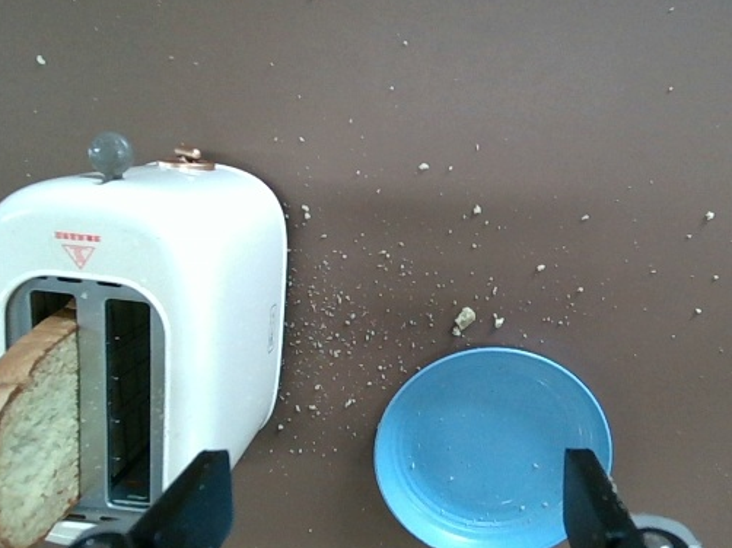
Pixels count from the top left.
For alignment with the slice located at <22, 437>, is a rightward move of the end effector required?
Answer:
Nope
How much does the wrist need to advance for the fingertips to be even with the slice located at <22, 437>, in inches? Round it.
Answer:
Something like 4 in.
